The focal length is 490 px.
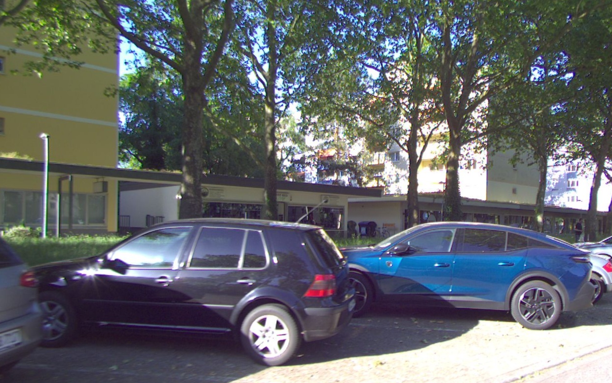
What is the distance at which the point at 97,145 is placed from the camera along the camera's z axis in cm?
2727

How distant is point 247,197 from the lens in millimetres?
30468

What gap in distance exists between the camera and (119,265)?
5.39 meters

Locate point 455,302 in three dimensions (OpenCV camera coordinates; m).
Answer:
(2.24, 1.58, 7.06)

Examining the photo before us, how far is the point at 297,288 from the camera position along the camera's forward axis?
490 centimetres

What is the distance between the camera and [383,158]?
200ft

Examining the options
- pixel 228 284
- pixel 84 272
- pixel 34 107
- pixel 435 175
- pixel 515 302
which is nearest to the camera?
pixel 228 284

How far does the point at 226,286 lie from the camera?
5.09m

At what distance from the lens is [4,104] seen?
2487 cm

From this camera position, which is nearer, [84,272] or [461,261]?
[84,272]

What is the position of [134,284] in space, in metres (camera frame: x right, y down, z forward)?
(-1.82, 0.97, 5.38)

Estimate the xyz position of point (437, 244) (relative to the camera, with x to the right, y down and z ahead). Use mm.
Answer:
(2387, 925, 8635)

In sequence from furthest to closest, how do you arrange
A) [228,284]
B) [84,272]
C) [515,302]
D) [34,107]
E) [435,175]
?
[435,175], [34,107], [515,302], [84,272], [228,284]

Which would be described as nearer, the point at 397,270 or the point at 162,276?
the point at 162,276

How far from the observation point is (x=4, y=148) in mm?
24763

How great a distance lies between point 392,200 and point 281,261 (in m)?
35.8

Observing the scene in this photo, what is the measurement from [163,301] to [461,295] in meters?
4.22

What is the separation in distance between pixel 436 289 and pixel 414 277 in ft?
1.21

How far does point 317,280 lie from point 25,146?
80.8 ft

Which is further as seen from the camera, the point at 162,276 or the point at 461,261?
the point at 461,261

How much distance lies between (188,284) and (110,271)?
0.93 metres

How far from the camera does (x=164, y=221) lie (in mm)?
5560

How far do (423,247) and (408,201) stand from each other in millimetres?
19571
